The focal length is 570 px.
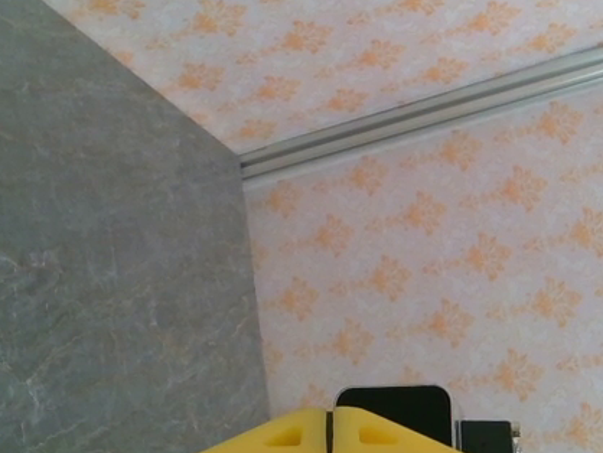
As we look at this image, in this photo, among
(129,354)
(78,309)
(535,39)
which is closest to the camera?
(78,309)

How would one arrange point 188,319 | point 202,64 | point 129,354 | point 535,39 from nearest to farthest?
point 129,354 → point 188,319 → point 202,64 → point 535,39

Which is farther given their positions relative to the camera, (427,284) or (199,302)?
(427,284)

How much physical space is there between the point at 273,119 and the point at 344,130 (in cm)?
9.9

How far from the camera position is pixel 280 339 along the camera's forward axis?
750mm

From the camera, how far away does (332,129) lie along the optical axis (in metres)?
0.763

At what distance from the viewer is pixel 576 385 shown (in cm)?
61.4

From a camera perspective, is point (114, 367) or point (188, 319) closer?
point (114, 367)

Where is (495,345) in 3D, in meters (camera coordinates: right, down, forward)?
(0.227, 0.139, 0.654)

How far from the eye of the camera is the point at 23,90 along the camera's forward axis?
41.1 cm

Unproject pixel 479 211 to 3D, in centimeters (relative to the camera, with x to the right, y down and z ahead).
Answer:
(22.2, -1.9, 69.8)

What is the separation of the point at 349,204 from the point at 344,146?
0.078 meters

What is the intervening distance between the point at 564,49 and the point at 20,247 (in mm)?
618

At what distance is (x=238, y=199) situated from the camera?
729 millimetres

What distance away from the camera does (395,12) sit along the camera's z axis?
561 mm

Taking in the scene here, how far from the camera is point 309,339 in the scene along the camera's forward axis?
737 millimetres

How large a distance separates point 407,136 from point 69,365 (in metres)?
0.513

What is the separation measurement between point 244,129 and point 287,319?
256 mm

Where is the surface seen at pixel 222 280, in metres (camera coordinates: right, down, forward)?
(-0.087, 0.060, 0.633)

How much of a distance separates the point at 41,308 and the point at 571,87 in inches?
24.88

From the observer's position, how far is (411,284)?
707 mm

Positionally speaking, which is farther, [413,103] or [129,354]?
[413,103]

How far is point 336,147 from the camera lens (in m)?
0.765
